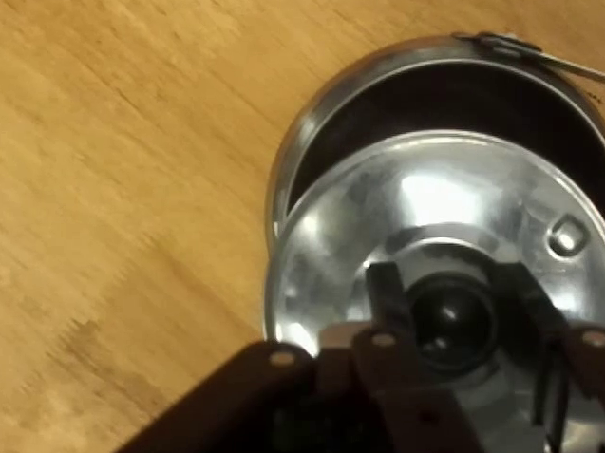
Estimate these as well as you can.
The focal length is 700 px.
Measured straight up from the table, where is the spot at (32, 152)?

Its height is 0.0 inches.

